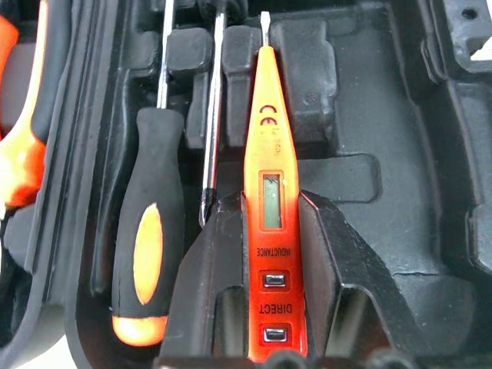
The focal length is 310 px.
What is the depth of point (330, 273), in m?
0.062
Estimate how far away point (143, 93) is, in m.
0.122
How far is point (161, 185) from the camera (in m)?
0.105
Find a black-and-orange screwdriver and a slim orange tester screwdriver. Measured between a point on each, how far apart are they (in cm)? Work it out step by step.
Black-and-orange screwdriver: at (151, 228), depth ≈ 10.2 cm
Slim orange tester screwdriver: at (277, 305), depth ≈ 8.4 cm
Gap across the image ≈ 4.5 cm
Depth gap = 10.2 − 8.4 = 1.8 cm
Straight-line distance = √(gap across the image² + depth gap²) = √(4.5² + 1.8²) = 4.8 cm
